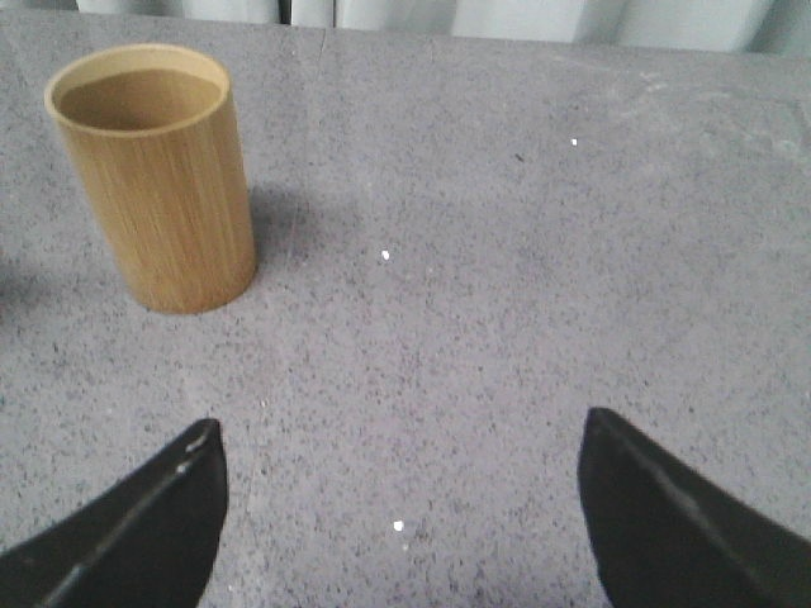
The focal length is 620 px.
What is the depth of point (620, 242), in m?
0.433
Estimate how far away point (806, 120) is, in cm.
55.2
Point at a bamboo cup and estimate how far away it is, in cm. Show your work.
Position in the image: (145, 114)
Edges: (117, 47), (231, 299)
Span in the image = sqrt((231 - 117)^2 + (299 - 47)^2) = 277 px
Physical span ≈ 14.4 cm
Depth = focal length * physical span / span in the image = 620 * 14.4 / 277 = 32.2 cm
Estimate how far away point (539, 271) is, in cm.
41.0
